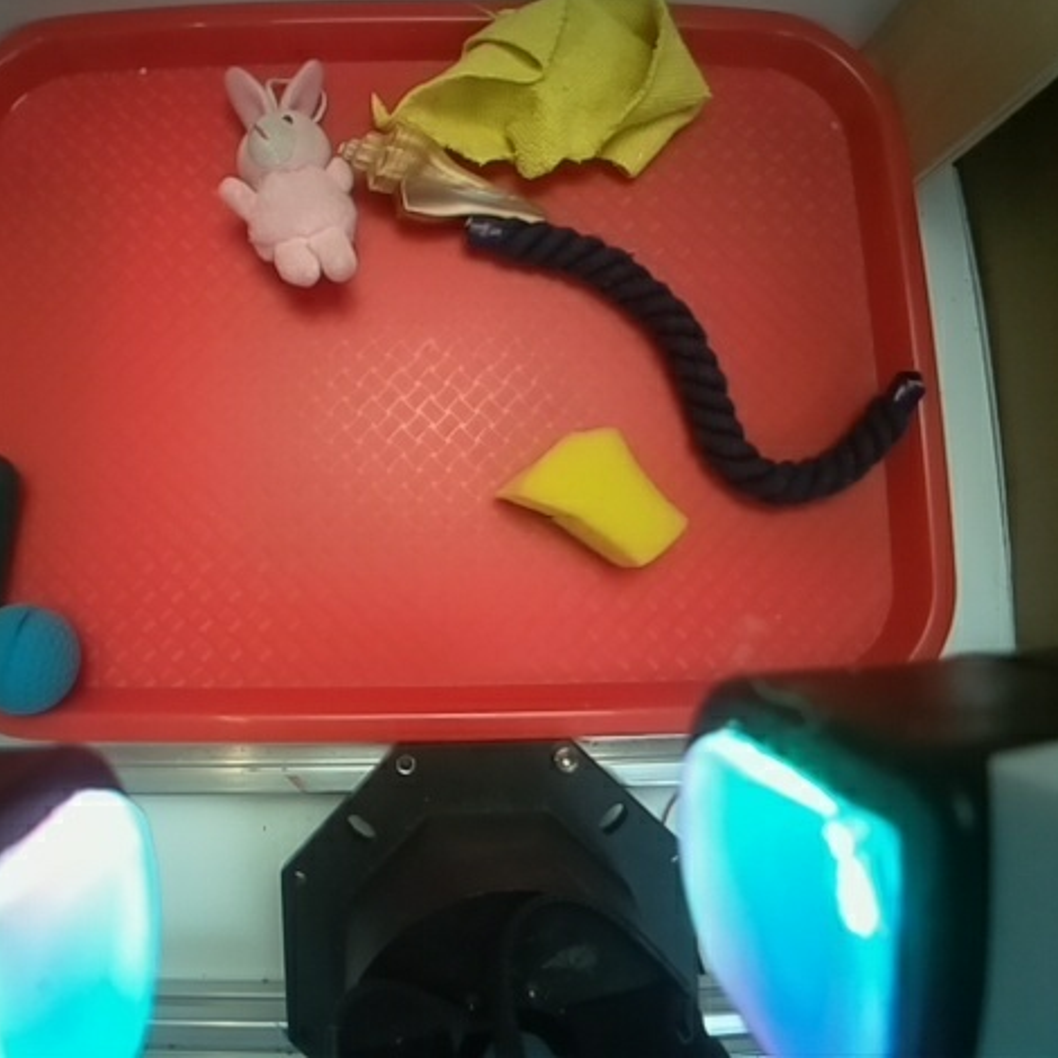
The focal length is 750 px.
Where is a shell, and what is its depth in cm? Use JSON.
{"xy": [437, 185], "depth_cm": 28.8}
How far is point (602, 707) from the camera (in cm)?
28.2
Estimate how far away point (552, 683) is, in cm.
29.3
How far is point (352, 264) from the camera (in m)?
0.280
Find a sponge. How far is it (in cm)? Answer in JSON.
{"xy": [602, 496], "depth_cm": 27.0}
